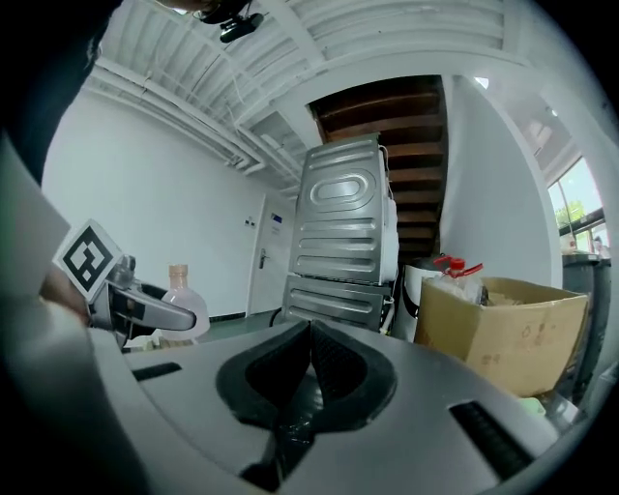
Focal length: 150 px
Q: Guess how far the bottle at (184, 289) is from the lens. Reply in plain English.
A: Its depth is about 0.17 m.
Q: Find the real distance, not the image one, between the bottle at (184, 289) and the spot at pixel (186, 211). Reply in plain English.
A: Roughly 1.87 m in a straight line.
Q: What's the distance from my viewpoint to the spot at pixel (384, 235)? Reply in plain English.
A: Its depth is about 0.60 m.
